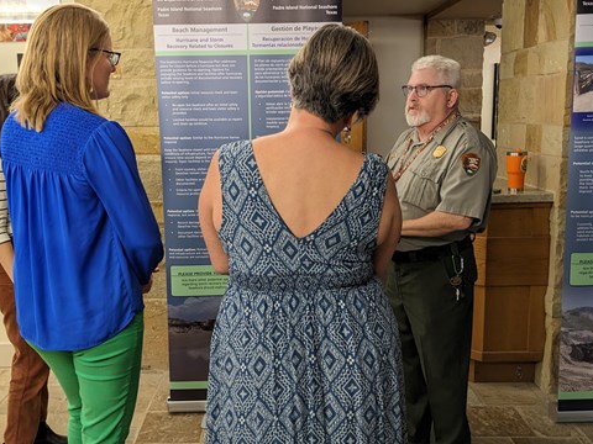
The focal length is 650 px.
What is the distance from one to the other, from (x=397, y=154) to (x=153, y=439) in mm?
1616

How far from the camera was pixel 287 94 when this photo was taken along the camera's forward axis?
2900mm

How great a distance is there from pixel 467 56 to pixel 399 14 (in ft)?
2.26

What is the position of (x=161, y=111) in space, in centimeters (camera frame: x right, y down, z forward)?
(-59, -49, 286)

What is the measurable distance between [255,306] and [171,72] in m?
1.67

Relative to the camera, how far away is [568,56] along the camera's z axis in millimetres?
2951

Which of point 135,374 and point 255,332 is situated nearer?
point 255,332

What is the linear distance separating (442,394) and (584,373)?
3.05 ft

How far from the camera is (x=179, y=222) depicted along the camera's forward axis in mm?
2950

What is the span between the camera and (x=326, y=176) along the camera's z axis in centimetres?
140

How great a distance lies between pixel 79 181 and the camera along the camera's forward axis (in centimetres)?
155

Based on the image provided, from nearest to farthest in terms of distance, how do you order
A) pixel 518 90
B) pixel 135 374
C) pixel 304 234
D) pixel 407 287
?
pixel 304 234
pixel 135 374
pixel 407 287
pixel 518 90

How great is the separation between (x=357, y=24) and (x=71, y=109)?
454 cm

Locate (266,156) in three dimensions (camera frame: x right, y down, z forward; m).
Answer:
(-0.07, -0.14, 1.40)

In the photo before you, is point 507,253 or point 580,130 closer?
point 580,130

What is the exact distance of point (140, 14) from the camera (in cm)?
331

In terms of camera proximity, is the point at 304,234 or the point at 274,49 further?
the point at 274,49

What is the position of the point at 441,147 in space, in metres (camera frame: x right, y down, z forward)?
(0.53, -0.27, 2.38)

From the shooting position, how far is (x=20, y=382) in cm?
241

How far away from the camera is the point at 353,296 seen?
146 cm

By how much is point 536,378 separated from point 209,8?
2482 mm

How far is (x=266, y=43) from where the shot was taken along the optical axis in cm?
283

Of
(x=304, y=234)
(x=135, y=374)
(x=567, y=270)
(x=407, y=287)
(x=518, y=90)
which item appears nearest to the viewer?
(x=304, y=234)
